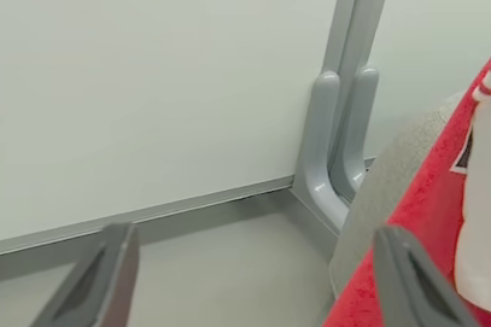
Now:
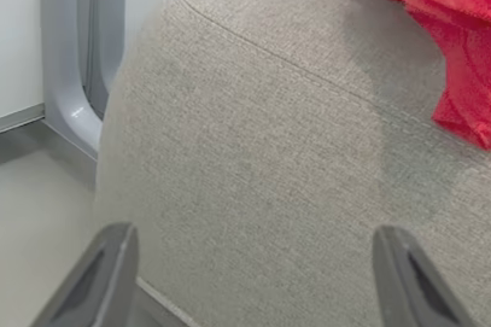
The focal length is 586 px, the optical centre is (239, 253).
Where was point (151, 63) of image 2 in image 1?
[406, 166]
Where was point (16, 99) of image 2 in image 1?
[271, 170]
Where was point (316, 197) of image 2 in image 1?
out of view
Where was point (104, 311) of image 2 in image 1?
on the gripper
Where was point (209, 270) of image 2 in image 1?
out of view
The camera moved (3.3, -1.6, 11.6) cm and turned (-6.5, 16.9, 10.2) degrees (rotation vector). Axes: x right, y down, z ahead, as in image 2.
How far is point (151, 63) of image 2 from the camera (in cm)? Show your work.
In image 1: (406, 166)
Lens distortion: small
Corrected for the turn = (406, 166) rotated by (6.5, -16.9, -10.2) degrees = (208, 88)
Disparity in x = 208 - 151 = 57 px
Pixels from centre = 208 - 239 = -31 px
Depth = (focal length * move right - pixels from centre * move ahead) / disparity = (586 * 3.3 - (-31) * 11.6) / 57 = (1933.8 - (-359.6)) / 57 = 2293.4 / 57 = 40.2 cm
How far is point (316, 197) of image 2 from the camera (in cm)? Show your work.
In image 1: out of view, so can't triangulate
Estimated depth ~ 33.3 cm
